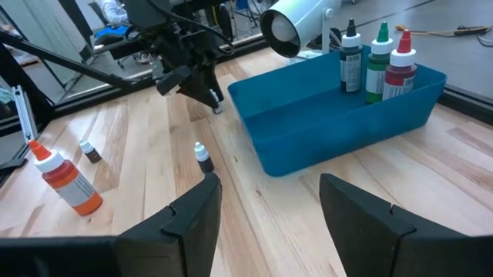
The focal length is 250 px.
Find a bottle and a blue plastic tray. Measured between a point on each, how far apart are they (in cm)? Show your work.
Bottle: at (64, 178), depth: about 30.9 cm
Blue plastic tray: at (285, 126), depth: about 41.2 cm
Difference across the image: about 30.0 cm
Depth difference = 41.2 - 30.9 = 10.3 cm
Total distance = sqrt(difference across the image^2 + depth difference^2) = sqrt(30.0^2 + 10.3^2) = 31.7 cm
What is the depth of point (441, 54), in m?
2.328
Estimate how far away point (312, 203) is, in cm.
28.1
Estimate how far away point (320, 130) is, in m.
0.288
